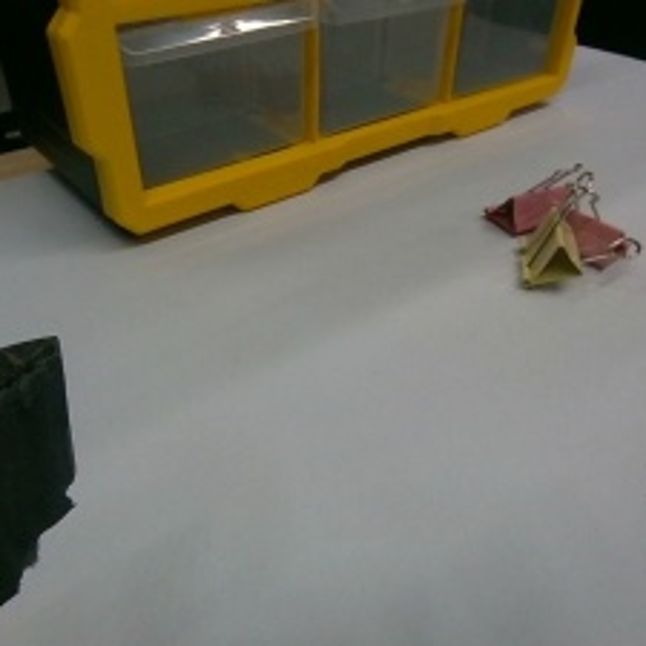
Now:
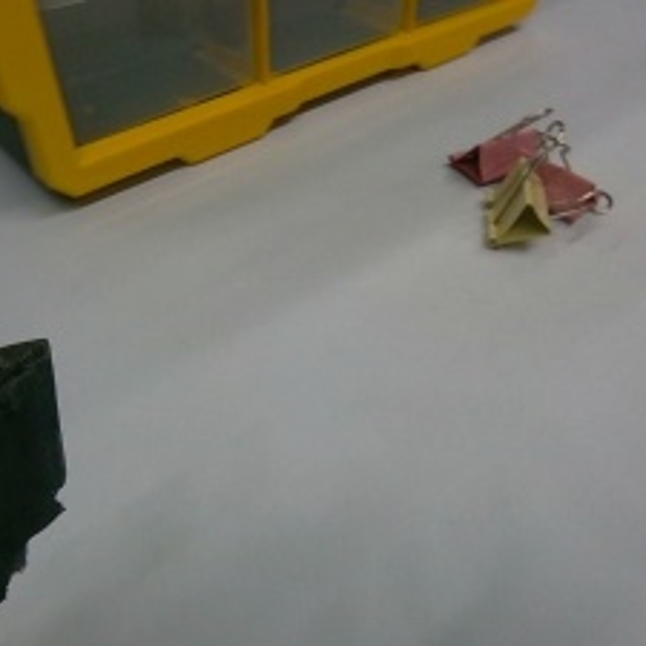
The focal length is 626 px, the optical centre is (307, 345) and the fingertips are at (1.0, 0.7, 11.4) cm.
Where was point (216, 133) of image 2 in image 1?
[269, 184]
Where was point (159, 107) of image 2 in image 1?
[218, 159]
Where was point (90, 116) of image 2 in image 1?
[157, 164]
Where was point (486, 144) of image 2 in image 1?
[519, 197]
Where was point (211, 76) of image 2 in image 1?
[264, 135]
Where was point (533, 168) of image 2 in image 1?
[564, 215]
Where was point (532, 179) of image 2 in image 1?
[564, 225]
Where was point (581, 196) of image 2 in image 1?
[611, 242]
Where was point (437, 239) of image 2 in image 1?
[473, 281]
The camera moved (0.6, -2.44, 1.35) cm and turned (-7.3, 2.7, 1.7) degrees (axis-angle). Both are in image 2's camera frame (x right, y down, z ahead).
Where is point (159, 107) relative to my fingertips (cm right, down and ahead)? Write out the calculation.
In image 1: (218, 159)
Lens distortion: small
Without the rotation = (218, 159) rotated by (7.3, -2.7, -1.7) degrees = (176, 70)
Disparity in y = 70 - 107 = -37 px
Pixels from centre = 70 - 345 = -275 px
Depth = (focal length * move down - pixels from centre * move ahead) / disparity = (626 * (-2.44) - (-275) * 1.35) / (-37) = (-1527.44 - (-371.25)) / (-37) = -1156.19 / (-37) = 31.2 cm
Right of the camera = (x - centre x) * depth / focal length = (159 - 307) * 31.2 / 626 = -7.4 cm
Down from the camera = (y - centre y) * depth / focal length = (107 - 345) * 31.2 / 626 = -11.9 cm
Offset = (right, down, depth) - fingertips = (-7.4, -11.9, 31.2) - (1.0, 0.7, 11.4) = (-8.4, -12.6, 19.8) cm
Is that point where the fingertips would close? no
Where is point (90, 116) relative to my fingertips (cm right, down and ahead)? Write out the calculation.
In image 1: (157, 164)
Lens distortion: small
Without the rotation = (157, 164) rotated by (7.3, -2.7, -1.7) degrees = (111, 76)
Disparity in y = 76 - 116 = -40 px
Pixels from centre = 76 - 345 = -269 px
Depth = (focal length * move down - pixels from centre * move ahead) / disparity = (626 * (-2.44) - (-269) * 1.35) / (-40) = (-1527.44 - (-363.15)) / (-40) = -1164.29 / (-40) = 29.1 cm
Right of the camera = (x - centre x) * depth / focal length = (90 - 307) * 29.1 / 626 = -10.1 cm
Down from the camera = (y - centre y) * depth / focal length = (116 - 345) * 29.1 / 626 = -10.6 cm
Offset = (right, down, depth) - fingertips = (-10.1, -10.6, 29.1) - (1.0, 0.7, 11.4) = (-11.1, -11.3, 17.7) cm
Is that point where the fingertips would close? no
